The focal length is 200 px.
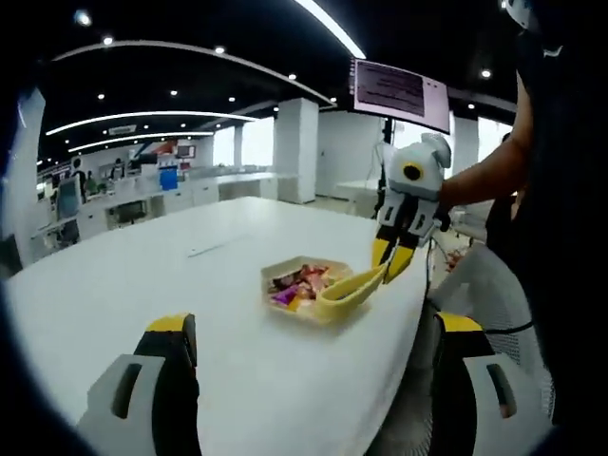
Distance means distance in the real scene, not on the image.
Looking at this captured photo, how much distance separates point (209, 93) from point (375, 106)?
170.09 inches

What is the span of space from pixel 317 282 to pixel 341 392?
0.22m

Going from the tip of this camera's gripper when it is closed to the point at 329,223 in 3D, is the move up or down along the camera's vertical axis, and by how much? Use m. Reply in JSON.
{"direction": "up", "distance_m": 0.079}

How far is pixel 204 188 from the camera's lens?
228.3 centimetres

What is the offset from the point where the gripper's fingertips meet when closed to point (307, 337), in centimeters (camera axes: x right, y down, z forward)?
(-0.5, 11.6, 15.6)

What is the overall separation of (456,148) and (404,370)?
15.918 ft

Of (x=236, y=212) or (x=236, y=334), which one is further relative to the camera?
(x=236, y=212)

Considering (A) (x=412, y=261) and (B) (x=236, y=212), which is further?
(B) (x=236, y=212)

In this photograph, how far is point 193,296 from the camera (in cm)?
34.2

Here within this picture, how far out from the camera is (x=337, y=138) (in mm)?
4749

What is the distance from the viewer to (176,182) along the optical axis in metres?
2.04

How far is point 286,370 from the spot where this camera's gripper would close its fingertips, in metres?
0.17

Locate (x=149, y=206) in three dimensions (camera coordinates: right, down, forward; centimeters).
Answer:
(-238.1, -34.8, 221.3)

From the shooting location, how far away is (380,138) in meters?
4.22

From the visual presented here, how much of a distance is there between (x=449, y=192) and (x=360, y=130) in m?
4.87

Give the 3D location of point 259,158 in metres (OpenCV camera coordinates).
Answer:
(-1.548, -2.128, 5.521)

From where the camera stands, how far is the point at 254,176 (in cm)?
343.3

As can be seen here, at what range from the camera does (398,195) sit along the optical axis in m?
0.27

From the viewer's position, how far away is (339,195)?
512.4cm

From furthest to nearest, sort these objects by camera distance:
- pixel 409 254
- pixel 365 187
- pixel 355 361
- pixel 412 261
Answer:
pixel 365 187
pixel 412 261
pixel 355 361
pixel 409 254

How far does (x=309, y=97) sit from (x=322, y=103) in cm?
48.5

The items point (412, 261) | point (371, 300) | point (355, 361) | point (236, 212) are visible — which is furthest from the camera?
point (236, 212)

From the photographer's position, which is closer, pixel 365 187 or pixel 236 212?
pixel 236 212

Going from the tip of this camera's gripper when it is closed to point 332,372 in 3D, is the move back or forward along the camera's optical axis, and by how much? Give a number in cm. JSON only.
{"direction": "forward", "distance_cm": 9.3}

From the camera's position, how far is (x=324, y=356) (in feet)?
0.80

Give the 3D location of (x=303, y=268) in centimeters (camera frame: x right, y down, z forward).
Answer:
(-1.9, 8.1, 42.6)

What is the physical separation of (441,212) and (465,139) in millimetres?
4830
